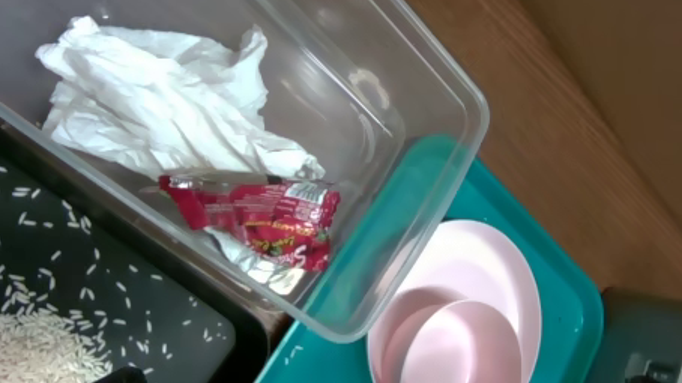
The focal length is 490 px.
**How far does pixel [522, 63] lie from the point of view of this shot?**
48.6 centimetres

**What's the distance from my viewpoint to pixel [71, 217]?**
29.9 centimetres

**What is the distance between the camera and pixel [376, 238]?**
35.8 centimetres

